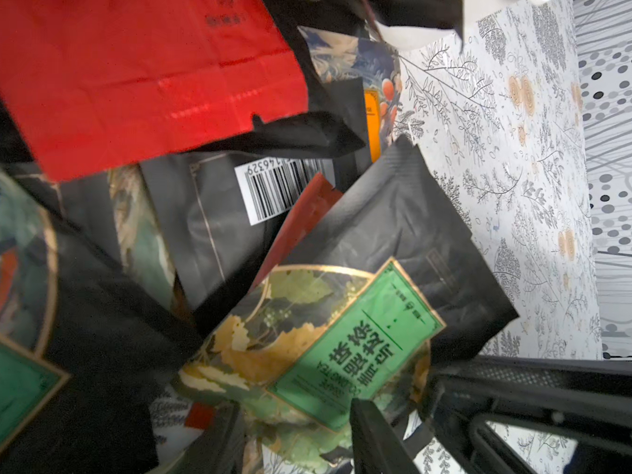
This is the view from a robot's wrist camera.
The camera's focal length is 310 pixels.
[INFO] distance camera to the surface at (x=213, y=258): 84 millimeters
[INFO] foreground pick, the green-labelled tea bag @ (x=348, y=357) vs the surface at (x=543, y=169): the green-labelled tea bag @ (x=348, y=357)
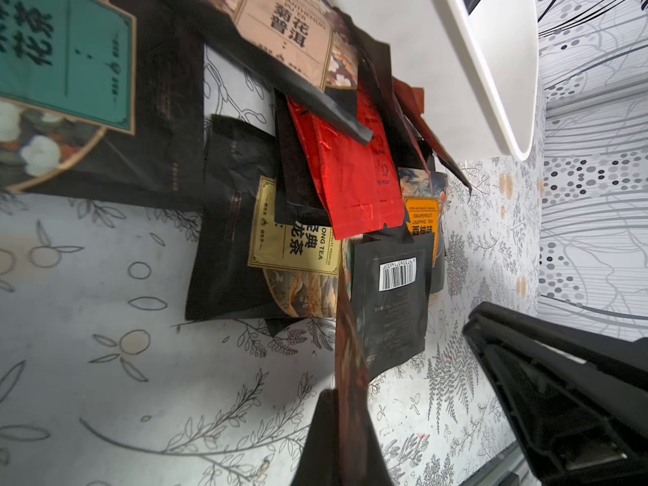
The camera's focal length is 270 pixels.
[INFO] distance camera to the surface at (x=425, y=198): 194 millimeters
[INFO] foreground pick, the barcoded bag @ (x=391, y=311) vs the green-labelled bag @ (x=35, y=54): the green-labelled bag
